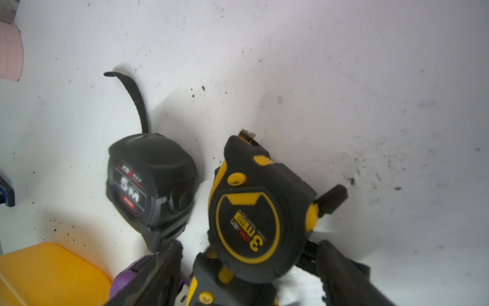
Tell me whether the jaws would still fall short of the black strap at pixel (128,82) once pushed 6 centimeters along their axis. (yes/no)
yes

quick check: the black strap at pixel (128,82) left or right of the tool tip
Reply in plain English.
From what I can see, left.

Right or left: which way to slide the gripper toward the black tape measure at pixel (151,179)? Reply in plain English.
The black tape measure at pixel (151,179)? left.

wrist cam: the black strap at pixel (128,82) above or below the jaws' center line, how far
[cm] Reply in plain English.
Shift 7.0 centimeters up to line up.

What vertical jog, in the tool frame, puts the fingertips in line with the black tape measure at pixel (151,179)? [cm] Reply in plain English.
The gripper should go 2.4 centimeters up.

